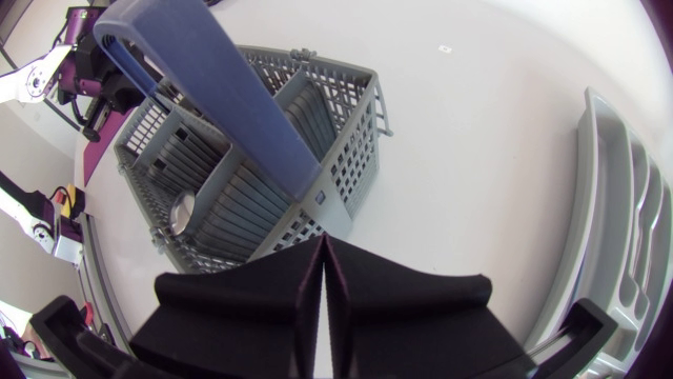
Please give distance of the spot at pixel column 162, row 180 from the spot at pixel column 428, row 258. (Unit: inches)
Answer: 9.7 inches
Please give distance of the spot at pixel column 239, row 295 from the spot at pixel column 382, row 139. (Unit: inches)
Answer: 8.8 inches
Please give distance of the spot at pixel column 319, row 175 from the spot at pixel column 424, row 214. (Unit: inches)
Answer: 5.1 inches
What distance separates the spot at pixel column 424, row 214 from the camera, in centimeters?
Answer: 19.9 centimeters
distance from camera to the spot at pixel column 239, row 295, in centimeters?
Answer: 4.0 centimeters
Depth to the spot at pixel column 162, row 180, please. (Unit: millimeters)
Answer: 184 millimeters
